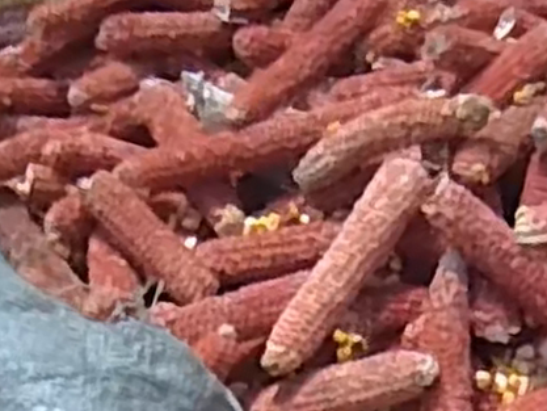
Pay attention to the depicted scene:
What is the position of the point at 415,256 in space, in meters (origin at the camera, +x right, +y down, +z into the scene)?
(0.085, 0.031, 0.586)

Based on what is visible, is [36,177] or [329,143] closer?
[329,143]

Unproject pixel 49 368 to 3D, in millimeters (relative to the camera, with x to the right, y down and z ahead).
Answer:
(-98, 71, 440)

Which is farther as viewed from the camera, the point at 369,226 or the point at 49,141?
the point at 49,141

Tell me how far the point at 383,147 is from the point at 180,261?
140 mm

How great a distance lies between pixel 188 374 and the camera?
46.4 cm

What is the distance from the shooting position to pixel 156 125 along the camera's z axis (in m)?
0.672

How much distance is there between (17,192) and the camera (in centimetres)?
68.4

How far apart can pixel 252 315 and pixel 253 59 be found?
8.82 inches

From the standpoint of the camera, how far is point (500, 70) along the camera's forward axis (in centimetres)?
59.6

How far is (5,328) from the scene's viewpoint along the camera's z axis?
450 mm

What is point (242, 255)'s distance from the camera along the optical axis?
0.614 metres

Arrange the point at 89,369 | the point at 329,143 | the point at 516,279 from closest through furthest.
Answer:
the point at 89,369 → the point at 516,279 → the point at 329,143

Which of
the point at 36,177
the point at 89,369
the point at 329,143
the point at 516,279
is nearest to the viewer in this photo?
the point at 89,369

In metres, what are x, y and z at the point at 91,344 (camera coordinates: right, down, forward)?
(-0.083, 0.064, 0.457)

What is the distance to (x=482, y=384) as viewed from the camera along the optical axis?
0.536 metres

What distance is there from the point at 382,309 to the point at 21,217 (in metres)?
0.253

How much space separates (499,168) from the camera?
1.827 feet

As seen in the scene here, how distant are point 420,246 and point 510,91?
0.362ft

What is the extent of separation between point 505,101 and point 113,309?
26.2 centimetres

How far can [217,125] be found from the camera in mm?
635

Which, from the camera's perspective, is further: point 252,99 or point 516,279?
point 252,99

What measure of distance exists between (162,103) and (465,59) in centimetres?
21.5
